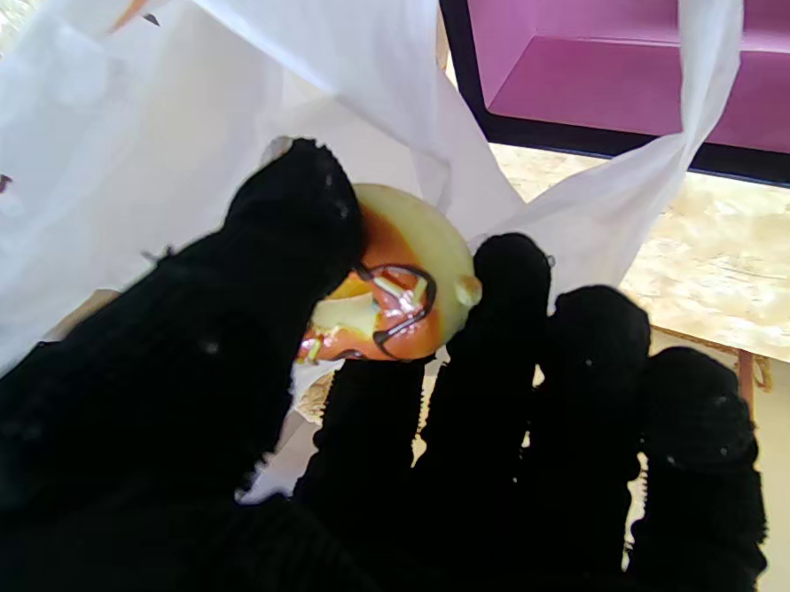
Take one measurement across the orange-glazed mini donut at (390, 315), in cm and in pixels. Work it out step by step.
Real span ≈ 3.5 cm
Edges: (377, 359), (429, 206)
Span in pixels = √((429 - 377)² + (359 - 206)²) = 162 px
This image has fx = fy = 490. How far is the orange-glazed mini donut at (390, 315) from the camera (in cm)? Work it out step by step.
Depth = focal length · real span / span in pixels = 490 · 3.5 / 162 = 10.6 cm
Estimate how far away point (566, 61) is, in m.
0.23
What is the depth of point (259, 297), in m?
0.07
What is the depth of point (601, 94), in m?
0.21
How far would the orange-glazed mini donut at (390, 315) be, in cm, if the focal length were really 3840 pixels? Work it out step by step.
Depth = focal length · real span / span in pixels = 3840 · 3.5 / 162 = 83.0 cm
